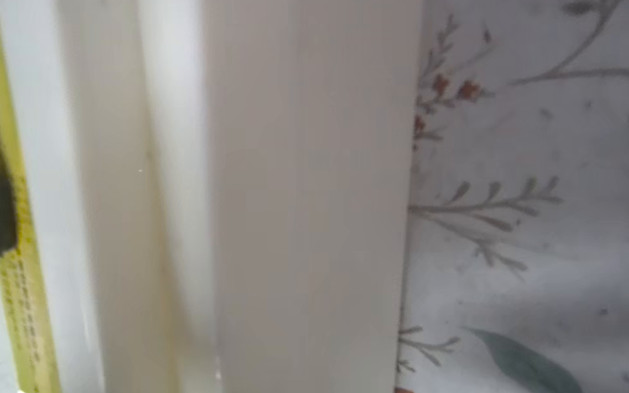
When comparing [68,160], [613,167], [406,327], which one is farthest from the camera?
[406,327]

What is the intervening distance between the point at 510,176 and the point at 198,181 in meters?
0.08

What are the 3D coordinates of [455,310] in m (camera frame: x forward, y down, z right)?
(0.127, 0.029, 0.036)

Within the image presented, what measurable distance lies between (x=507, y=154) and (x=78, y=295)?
0.327ft

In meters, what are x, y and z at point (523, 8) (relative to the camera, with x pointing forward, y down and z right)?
(0.113, -0.036, 0.042)

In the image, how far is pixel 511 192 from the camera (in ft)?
0.39

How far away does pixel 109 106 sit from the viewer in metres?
0.06

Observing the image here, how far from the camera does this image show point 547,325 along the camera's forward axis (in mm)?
117

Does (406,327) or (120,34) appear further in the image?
(406,327)

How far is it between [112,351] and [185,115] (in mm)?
39

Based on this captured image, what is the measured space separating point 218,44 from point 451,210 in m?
0.08

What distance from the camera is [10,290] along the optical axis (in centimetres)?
8.6

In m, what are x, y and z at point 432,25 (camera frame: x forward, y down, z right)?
(0.123, -0.038, 0.026)

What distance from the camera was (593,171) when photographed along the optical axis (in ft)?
0.36

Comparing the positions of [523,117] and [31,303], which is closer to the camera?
[31,303]

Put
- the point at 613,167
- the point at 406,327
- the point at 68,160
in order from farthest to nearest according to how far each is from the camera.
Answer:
the point at 406,327 → the point at 613,167 → the point at 68,160

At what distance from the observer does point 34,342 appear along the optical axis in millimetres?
83

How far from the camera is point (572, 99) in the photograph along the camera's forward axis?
0.363ft

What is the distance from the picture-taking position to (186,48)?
63 millimetres

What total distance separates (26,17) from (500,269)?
0.12 metres

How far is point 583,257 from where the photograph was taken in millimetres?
112

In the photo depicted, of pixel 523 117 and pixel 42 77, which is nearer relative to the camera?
pixel 42 77
